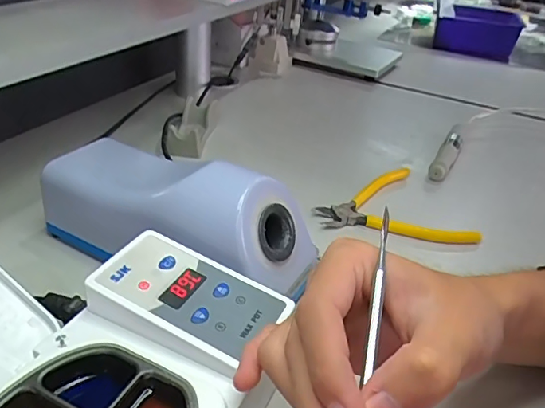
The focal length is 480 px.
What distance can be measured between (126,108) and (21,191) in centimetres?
22.6

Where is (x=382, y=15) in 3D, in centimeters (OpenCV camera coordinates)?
(22.7, -39.1, 99.9)

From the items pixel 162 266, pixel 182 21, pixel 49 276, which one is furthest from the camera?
pixel 182 21

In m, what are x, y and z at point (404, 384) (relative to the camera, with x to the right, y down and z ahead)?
(0.045, 0.061, 0.164)

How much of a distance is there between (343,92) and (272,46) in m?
0.15

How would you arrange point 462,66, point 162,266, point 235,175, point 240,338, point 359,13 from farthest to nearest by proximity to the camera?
point 462,66, point 359,13, point 235,175, point 162,266, point 240,338

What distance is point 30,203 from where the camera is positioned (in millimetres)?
431

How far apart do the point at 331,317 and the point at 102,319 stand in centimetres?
14.6

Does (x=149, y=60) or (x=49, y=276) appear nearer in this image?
(x=49, y=276)

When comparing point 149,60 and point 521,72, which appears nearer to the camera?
point 149,60

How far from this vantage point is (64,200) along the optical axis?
14.59 inches

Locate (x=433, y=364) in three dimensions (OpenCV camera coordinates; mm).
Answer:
(55, 54, 163)

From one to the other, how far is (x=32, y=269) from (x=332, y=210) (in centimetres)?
26.5

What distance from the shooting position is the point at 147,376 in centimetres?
23.9

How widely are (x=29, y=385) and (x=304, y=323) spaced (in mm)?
141

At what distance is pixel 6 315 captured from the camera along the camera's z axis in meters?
0.28

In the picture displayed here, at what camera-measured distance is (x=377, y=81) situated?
0.87m

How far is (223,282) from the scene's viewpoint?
0.929 feet

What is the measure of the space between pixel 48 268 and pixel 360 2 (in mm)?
829

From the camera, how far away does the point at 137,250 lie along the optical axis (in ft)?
0.95

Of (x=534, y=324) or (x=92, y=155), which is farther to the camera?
(x=92, y=155)

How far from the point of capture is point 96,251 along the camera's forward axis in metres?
0.38

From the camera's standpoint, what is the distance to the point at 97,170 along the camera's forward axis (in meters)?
0.37
